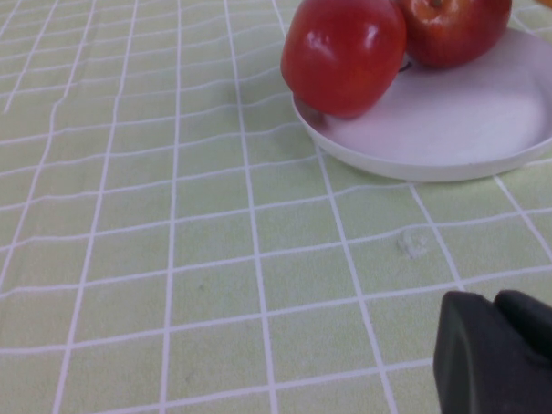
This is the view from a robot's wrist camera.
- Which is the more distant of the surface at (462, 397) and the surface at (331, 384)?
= surface at (331, 384)
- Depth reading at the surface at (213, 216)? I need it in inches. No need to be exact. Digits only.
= 13
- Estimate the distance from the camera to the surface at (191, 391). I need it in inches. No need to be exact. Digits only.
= 10
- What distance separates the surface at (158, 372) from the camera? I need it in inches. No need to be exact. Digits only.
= 10
